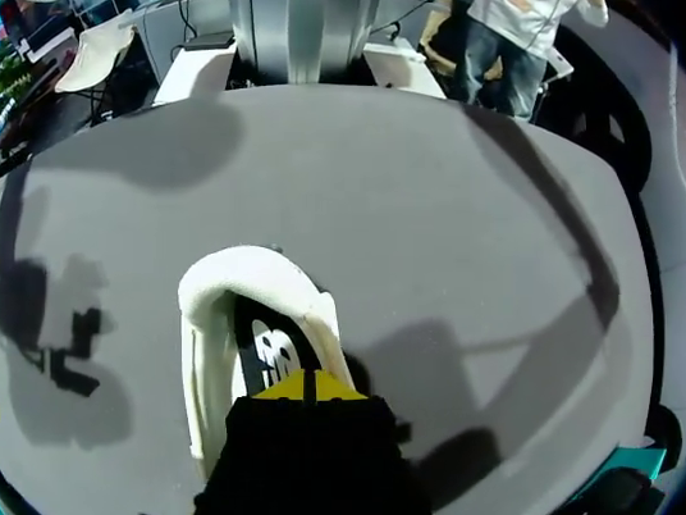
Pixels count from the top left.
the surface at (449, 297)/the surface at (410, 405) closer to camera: The surface at (410, 405)
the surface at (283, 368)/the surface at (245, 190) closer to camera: The surface at (283, 368)
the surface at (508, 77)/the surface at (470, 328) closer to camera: The surface at (470, 328)
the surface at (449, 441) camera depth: 18 cm
